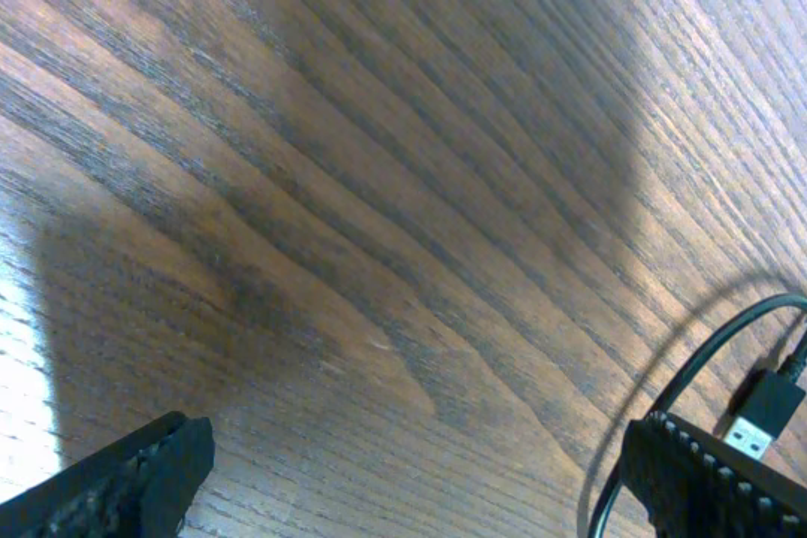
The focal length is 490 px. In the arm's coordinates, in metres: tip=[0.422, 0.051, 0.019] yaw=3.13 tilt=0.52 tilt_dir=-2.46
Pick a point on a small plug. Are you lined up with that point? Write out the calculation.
Small plug: pixel (768, 404)
Where the gripper would land: (372, 390)
Gap right in the image ≈ 0.147 m
Gap up in the image ≈ -0.024 m
Image right, in the arm's axes = (cos(yaw), sin(yaw)) = (cos(3.13), sin(3.13)) = (-1.000, 0.012)
Image up, in the arm's axes = (-sin(yaw), cos(yaw)) = (-0.012, -1.000)
Move = gap right × image right + gap up × image up = 0.147 × (-1.000, 0.012) + (-0.024) × (-0.012, -1.000) = (-0.147, 0.026) m
Target = tip + move = (0.422, 0.051) + (-0.147, 0.026) = (0.275, 0.077) m
Length of the move = √((-0.147)² + 0.026²) = 0.149 m
Lined up (within 0.02 m)? 0.149 ≥ 0.02, so no
